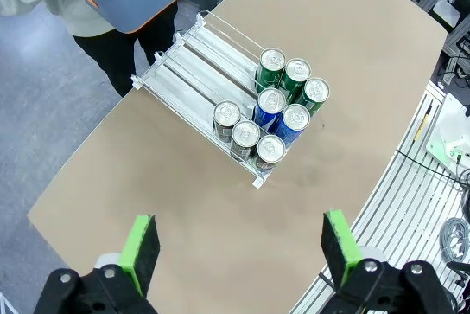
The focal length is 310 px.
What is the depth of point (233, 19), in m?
0.787
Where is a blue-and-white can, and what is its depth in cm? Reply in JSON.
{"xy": [270, 104], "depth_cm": 56.4}
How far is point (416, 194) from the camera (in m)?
0.806
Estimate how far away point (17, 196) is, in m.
1.396
